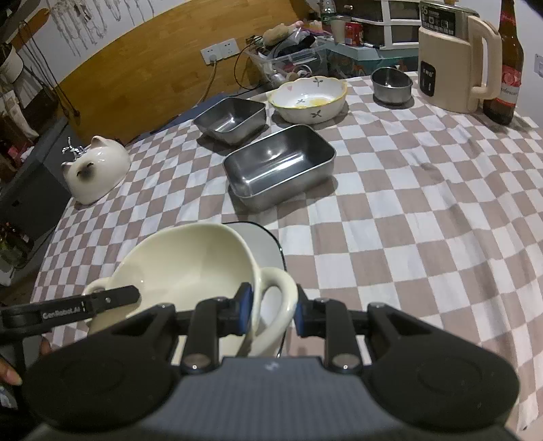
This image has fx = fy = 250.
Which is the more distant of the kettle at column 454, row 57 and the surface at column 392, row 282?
the kettle at column 454, row 57
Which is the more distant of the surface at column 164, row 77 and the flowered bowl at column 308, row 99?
the surface at column 164, row 77
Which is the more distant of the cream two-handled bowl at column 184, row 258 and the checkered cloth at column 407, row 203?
the checkered cloth
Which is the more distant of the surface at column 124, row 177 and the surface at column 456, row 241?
the surface at column 124, row 177
